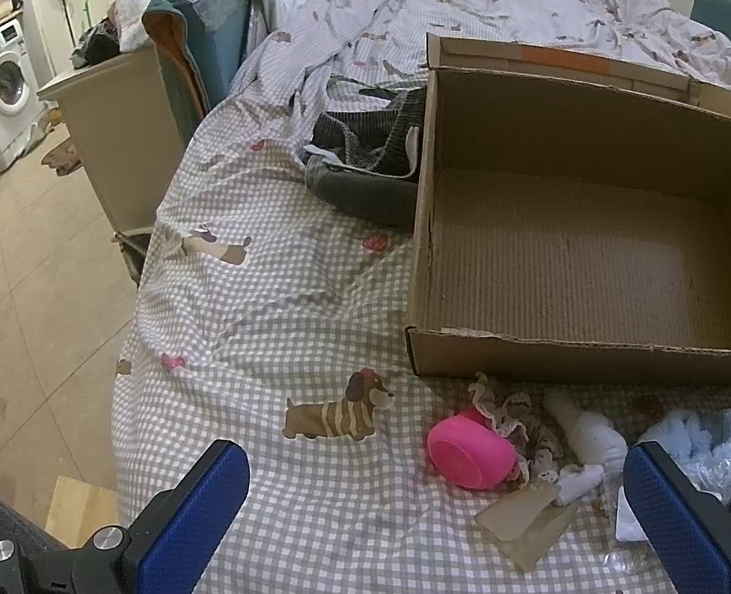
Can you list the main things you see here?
Cardboard box, checked bedding, dark clothing, pink object, small soft items, washing machine
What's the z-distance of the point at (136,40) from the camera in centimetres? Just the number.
57.0
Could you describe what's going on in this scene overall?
A gripper is reaching over a bed covered in checked fabric with a dog print. An empty container sits on the bed beside some dark clothing, with a small pile of mixed items in front of it. A tiled floor and a household appliance are visible off to the left.
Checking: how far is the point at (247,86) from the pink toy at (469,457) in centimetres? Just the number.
53.3
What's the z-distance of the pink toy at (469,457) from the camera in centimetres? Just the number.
21.1
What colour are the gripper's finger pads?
The gripper's pads are blue.
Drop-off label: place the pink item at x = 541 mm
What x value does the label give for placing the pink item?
541 mm
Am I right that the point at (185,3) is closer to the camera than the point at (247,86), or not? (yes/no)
yes
